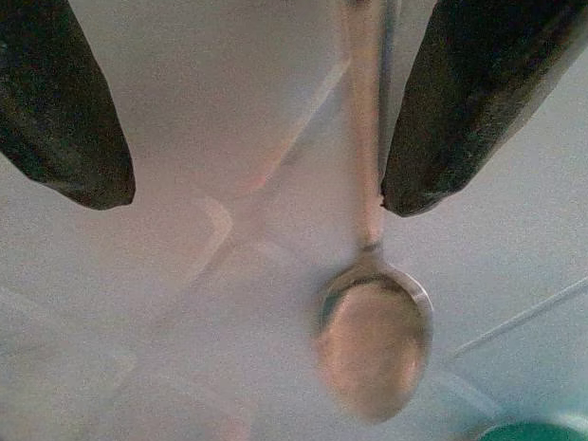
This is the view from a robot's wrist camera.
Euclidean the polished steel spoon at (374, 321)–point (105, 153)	0.093 meters.
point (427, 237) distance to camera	0.119 meters.
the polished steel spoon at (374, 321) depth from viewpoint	0.126 meters.
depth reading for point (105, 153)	0.083 meters.
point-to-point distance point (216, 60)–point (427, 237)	0.079 meters.
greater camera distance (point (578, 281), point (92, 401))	Point (92, 401).
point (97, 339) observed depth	0.175 meters.
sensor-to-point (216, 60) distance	0.094 meters.
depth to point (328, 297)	0.136 meters.
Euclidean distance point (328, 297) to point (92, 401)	0.164 meters.
